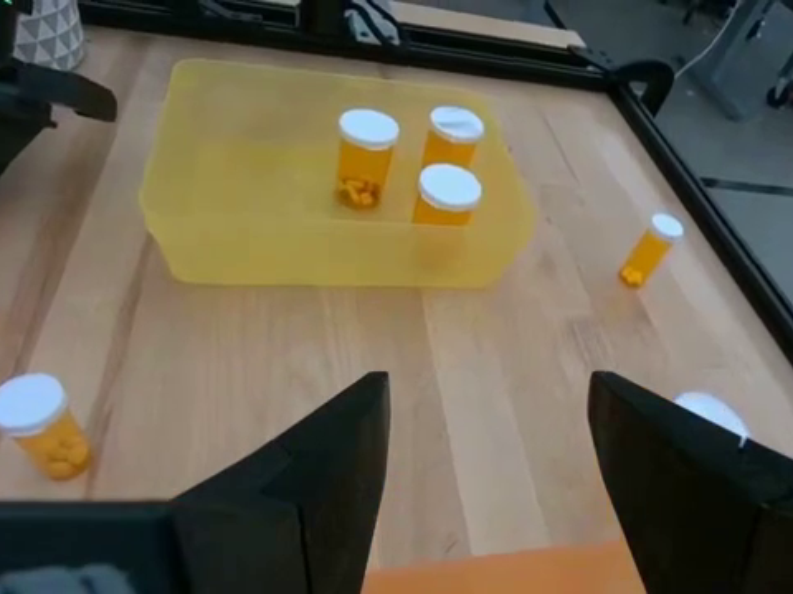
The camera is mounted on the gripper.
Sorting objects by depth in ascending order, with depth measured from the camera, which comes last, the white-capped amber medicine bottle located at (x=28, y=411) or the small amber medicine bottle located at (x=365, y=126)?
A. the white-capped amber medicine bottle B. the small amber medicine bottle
B
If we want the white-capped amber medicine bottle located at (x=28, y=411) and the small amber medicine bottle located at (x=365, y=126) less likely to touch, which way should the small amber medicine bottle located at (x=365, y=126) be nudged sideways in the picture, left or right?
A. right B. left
A
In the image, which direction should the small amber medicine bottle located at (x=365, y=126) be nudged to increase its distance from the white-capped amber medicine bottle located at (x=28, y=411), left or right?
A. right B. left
A
